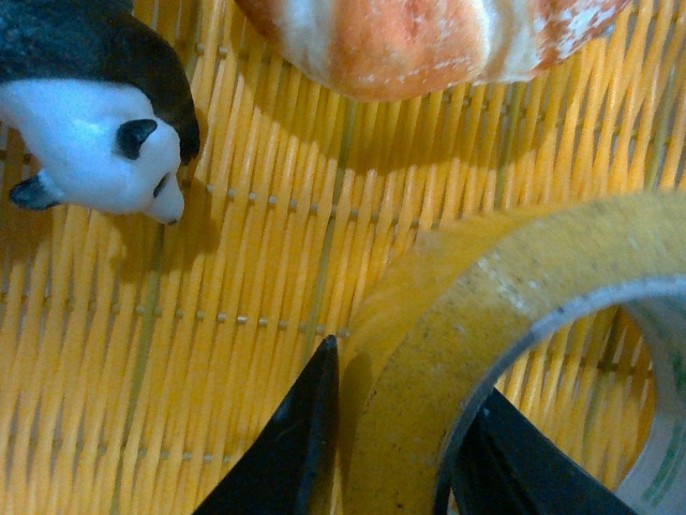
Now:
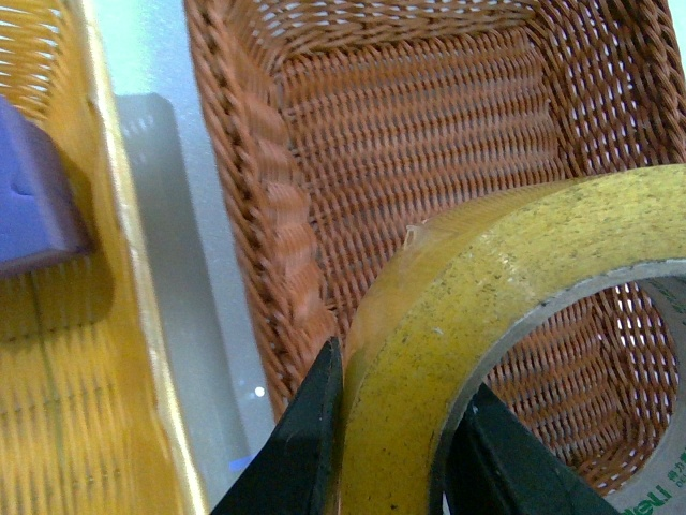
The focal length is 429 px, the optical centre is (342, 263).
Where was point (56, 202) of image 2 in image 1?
out of view
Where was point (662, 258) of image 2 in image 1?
moved
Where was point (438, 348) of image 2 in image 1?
moved
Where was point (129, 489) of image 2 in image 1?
out of view
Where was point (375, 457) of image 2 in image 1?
moved
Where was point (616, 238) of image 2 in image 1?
moved
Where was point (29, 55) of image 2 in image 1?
out of view
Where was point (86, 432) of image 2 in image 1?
out of view
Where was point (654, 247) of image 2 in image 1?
moved
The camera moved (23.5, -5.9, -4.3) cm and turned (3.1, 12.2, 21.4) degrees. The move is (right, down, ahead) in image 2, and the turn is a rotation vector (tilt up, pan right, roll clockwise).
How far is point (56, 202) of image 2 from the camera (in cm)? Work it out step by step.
Same point in image 1: out of view, so can't triangulate
Depth ≈ 16.7 cm
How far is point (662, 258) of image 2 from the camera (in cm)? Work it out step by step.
Same point in image 1: it moved, so can't triangulate
Depth ≈ 6.6 cm
